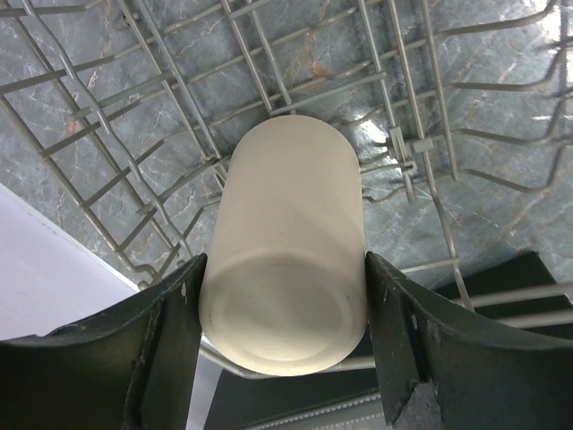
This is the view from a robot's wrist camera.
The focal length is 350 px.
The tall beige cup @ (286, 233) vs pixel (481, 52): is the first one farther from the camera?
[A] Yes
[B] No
B
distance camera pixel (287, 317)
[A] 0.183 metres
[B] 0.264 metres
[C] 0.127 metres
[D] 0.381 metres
C
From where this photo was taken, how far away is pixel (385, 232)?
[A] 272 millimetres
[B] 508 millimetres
A
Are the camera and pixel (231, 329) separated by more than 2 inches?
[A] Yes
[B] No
A
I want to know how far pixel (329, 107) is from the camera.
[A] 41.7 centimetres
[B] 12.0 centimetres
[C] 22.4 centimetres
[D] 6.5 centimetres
C
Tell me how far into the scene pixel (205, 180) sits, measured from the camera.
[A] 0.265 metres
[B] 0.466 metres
A
